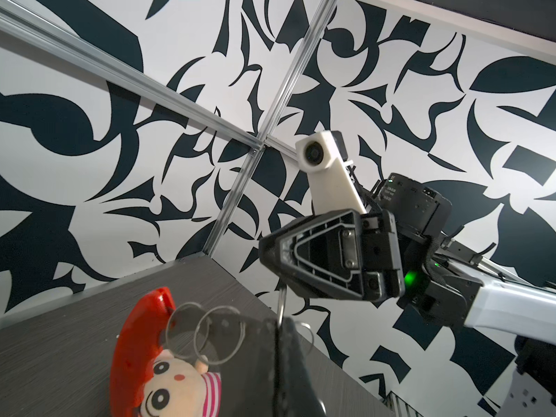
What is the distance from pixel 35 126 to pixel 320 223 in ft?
1.315

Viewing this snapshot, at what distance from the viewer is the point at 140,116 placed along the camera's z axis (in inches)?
16.67

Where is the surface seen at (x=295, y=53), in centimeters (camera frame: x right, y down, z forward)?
(5.7, -47.1, 74.1)

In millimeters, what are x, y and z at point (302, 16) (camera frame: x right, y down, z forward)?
(72, -533, 672)

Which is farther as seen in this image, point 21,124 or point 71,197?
point 71,197

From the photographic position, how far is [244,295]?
0.755 meters

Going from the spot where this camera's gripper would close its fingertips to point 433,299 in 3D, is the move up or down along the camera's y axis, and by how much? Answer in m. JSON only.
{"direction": "down", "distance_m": 0.042}

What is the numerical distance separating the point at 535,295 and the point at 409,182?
0.673ft

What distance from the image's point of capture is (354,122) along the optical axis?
0.728m

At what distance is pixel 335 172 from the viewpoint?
0.690 ft

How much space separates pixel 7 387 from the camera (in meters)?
0.314

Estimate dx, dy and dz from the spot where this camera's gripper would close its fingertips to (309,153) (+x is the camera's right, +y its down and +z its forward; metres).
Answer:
(0.031, -0.097, 0.123)

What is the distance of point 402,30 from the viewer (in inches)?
26.54

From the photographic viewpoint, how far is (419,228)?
24.7 centimetres

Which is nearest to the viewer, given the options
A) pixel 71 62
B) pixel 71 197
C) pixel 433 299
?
pixel 433 299

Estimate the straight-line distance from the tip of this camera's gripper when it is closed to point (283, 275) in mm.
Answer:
70

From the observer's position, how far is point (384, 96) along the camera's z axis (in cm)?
69.7

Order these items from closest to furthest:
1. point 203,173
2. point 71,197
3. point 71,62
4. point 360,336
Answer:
point 71,62
point 71,197
point 203,173
point 360,336

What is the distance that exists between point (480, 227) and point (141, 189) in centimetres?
86.1

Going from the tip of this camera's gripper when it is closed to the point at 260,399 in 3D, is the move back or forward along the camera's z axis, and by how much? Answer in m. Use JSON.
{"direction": "back", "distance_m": 0.036}

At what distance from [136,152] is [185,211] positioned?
25.2 centimetres

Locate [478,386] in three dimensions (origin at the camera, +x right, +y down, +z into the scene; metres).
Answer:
(0.541, 0.451, 0.654)

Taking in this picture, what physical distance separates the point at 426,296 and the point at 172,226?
62.0 cm

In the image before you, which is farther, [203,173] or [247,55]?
[203,173]

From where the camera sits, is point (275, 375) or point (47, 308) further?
point (47, 308)

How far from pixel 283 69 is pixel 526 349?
0.798 meters

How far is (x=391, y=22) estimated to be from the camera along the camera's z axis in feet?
2.239
